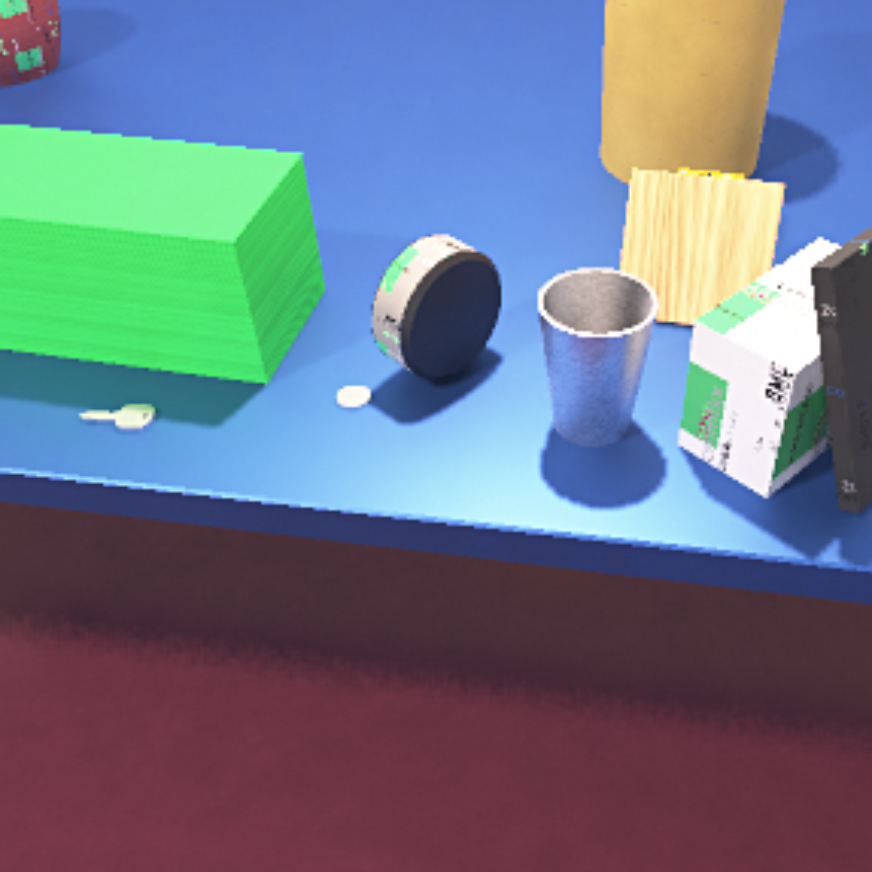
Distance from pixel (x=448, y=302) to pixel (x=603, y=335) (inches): 5
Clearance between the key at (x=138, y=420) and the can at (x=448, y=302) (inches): 6
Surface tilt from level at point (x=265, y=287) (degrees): 90
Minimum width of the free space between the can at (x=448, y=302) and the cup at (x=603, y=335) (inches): 2
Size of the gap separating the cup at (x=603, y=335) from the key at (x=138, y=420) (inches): 10
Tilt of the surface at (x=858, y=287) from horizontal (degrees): 69
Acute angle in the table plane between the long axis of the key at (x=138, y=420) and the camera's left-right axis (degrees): 8
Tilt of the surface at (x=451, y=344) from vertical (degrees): 0
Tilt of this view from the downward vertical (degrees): 49
